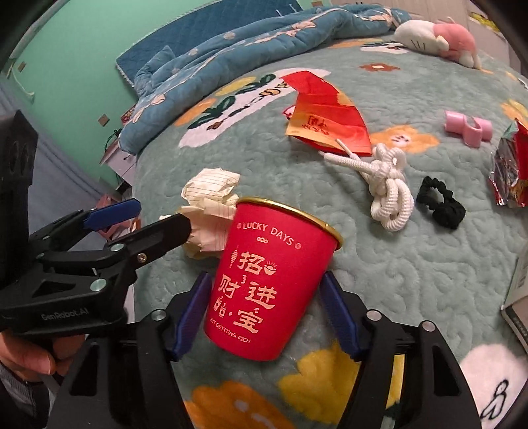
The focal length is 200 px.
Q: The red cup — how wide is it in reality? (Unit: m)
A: The width of the red cup is 0.054 m.
